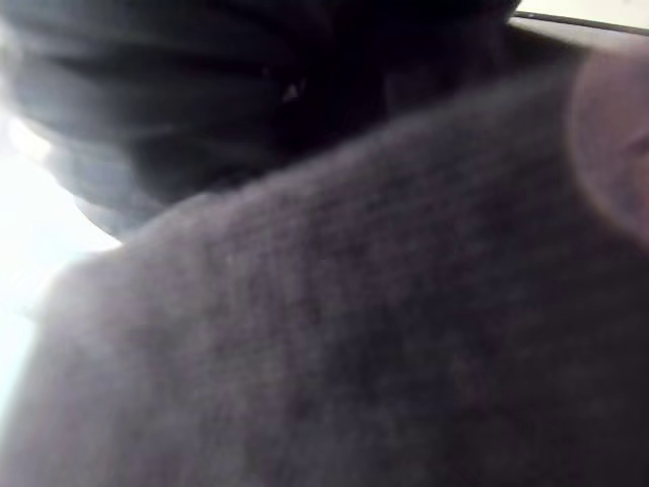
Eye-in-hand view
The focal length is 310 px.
- Distance of the dark cloth at column 325, row 305 from the lens in centimetres? Digits only.
= 4.4
- Distance of the surface at column 384, row 157 from the lens in centimetres? Digits only.
= 4.6
- Distance of the surface at column 549, row 465 from the lens in centimetres? Digits only.
= 5.6
